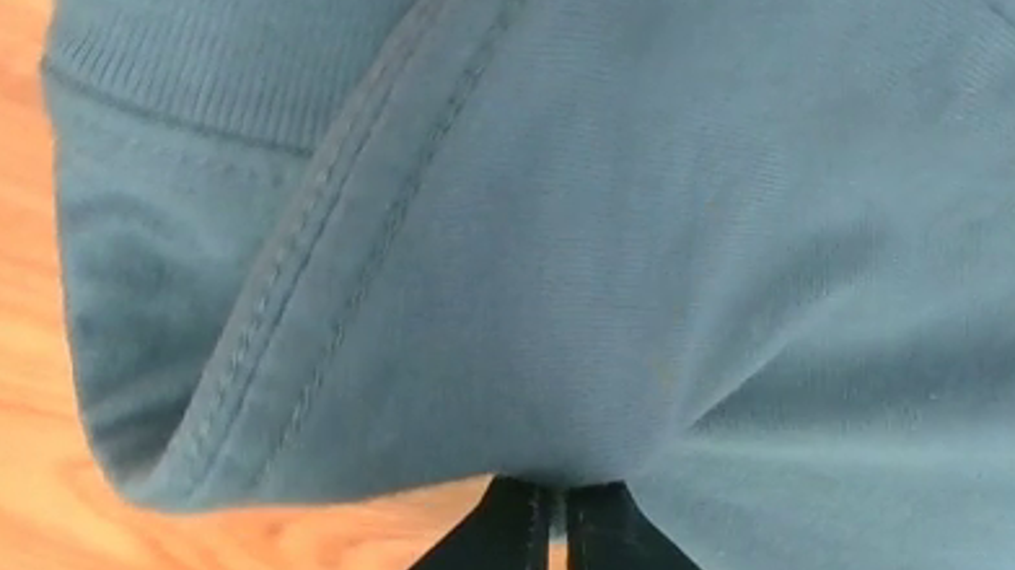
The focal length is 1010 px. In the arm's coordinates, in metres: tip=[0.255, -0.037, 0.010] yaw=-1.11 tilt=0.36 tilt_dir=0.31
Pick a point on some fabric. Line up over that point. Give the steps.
Fabric: at (811, 120)
Going straight down, the gripper lands at: (556, 439)
Gap right in the image ~ 0.033 m
Gap up in the image ~ 0.049 m
Image right, in the arm's axes = (cos(yaw), sin(yaw)) = (cos(-1.11), sin(-1.11)) = (0.445, -0.896)
Image up, in the arm's axes = (-sin(yaw), cos(yaw)) = (0.896, 0.445)
Move = gap right * image right + gap up * image up = 0.033 * (0.445, -0.896) + 0.049 * (0.896, 0.445) = (0.059, -0.008) m
Target = tip + move = (0.255, -0.037) + (0.059, -0.008) = (0.314, -0.045) m
Length of the move = sqrt(0.059**2 + (-0.008)**2) = 0.060 m
Lined up before the move (within 0.02 m)? 0.060 >= 0.02, so no
